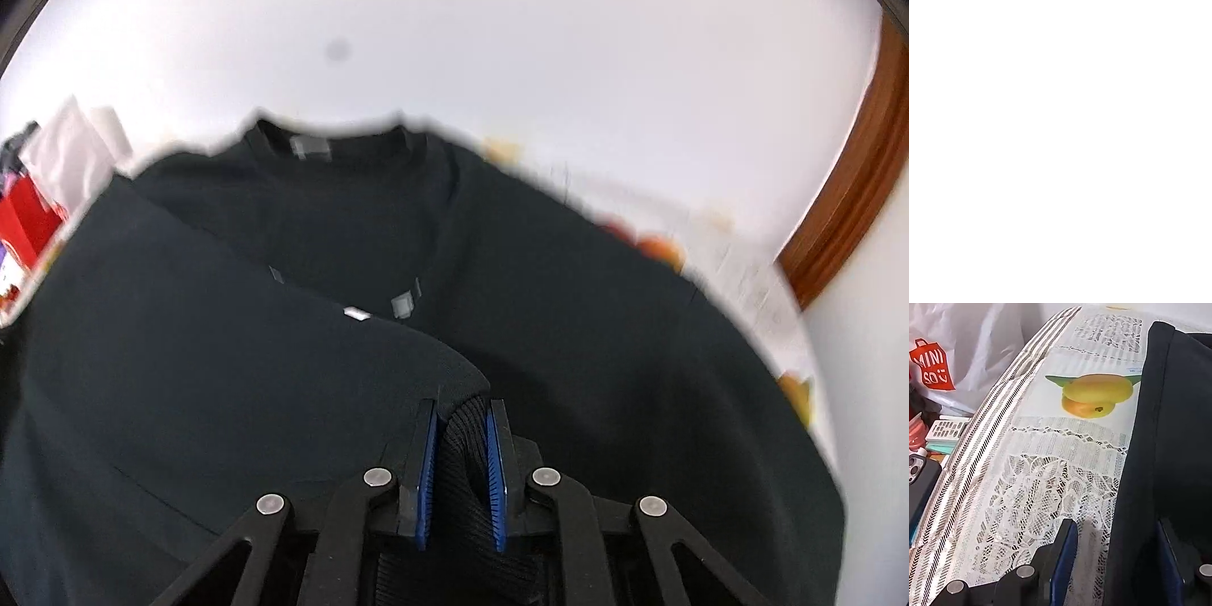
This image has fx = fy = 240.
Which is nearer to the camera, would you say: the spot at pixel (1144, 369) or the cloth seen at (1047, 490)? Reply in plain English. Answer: That would be the cloth seen at (1047, 490).
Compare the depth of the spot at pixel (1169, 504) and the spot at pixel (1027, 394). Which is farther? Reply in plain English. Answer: I'd go with the spot at pixel (1027, 394).
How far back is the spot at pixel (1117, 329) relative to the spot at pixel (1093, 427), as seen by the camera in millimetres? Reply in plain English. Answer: by 97 millimeters
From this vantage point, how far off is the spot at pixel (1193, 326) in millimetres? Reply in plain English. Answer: 291 millimeters from the camera.
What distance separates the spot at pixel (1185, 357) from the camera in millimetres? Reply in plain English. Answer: Somewhere near 182 millimeters.
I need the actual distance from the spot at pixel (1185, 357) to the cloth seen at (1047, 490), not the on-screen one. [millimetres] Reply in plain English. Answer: Somewhere around 165 millimeters.
